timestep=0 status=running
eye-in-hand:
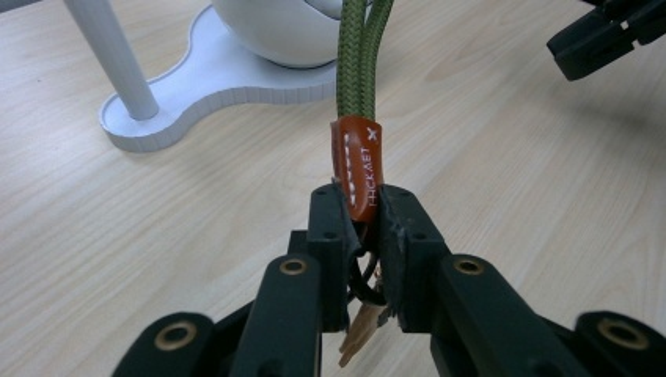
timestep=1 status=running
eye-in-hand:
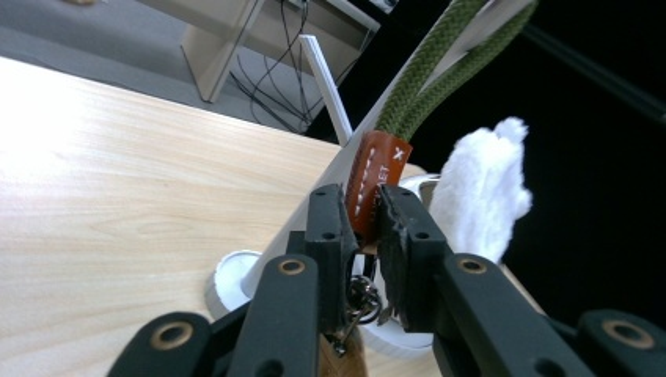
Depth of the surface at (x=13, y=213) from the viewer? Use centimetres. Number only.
18.0
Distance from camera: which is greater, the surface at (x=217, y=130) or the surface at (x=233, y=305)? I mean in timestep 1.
surface at (x=217, y=130)
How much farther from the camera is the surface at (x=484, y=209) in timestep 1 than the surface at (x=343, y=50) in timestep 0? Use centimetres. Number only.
9.9
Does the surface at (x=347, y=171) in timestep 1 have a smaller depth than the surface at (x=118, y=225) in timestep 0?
Yes.
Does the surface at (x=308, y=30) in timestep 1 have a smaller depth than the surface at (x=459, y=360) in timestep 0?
No.
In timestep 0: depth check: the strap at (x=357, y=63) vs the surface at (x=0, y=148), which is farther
surface at (x=0, y=148)
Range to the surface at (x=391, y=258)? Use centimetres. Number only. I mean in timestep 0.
8.4
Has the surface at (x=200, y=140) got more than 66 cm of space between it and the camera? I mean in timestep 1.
No.
